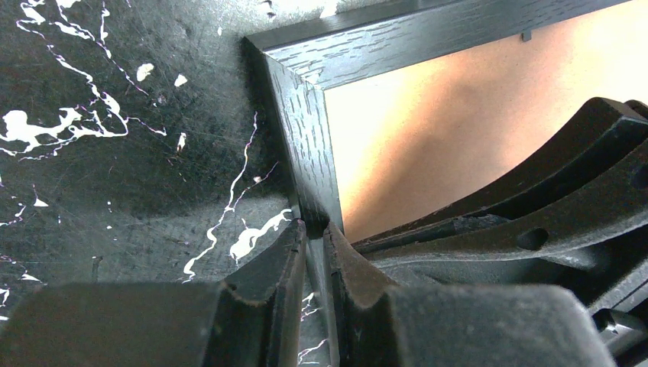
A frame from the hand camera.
Distance of pixel (629, 78) from the lens? Give it in centimetres. around 18.0 centimetres
Depth reading at pixel (46, 56)? Give it in centimetres. around 10.2 centimetres
Depth-wise, which is further back, pixel (76, 169) or pixel (469, 99)? pixel (469, 99)
Find the depth of pixel (589, 154). Give it in centimetres. around 10.6 centimetres
How far from the camera would you say pixel (65, 208) is? Give it in centimetres. around 12.8 centimetres
Is pixel (280, 157) less than 32 centimetres from the camera? yes
